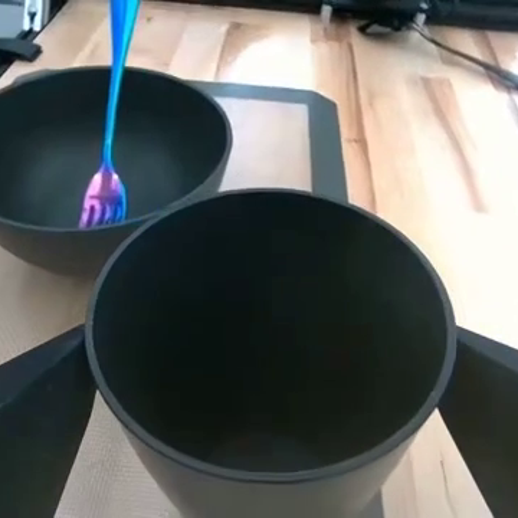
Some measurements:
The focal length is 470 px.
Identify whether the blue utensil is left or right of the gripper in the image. left
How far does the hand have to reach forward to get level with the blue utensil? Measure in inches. about 6.3 inches
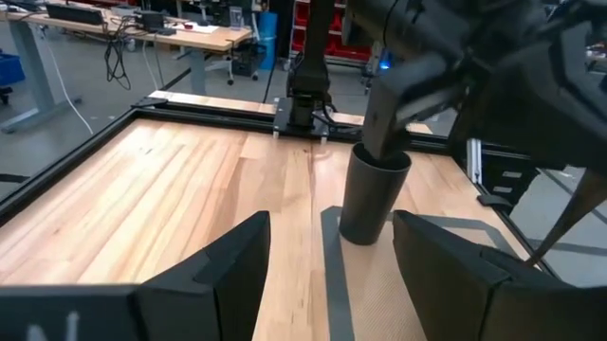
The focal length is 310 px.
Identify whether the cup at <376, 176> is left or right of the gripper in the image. right
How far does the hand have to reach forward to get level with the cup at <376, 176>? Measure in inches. about 9.7 inches
